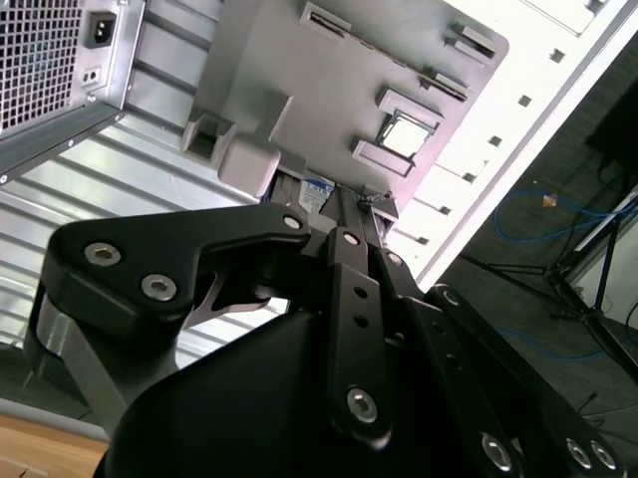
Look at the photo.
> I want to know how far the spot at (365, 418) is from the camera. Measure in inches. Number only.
2.4
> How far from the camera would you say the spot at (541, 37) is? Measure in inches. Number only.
12.2
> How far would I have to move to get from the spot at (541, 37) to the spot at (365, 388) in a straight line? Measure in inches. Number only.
13.8
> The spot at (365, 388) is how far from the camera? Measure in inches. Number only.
2.7
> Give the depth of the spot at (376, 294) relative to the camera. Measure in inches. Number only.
3.8
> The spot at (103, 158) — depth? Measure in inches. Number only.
14.7
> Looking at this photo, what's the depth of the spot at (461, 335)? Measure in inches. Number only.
4.2
